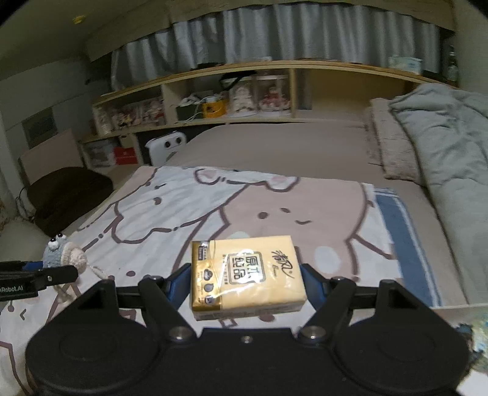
### gripper aperture needed for the yellow tissue pack, in cm? Leave out the unit.
6.0

### Compute the depth of the yellow tissue pack in camera coordinates. Use cm. Leave out the unit.
11.9

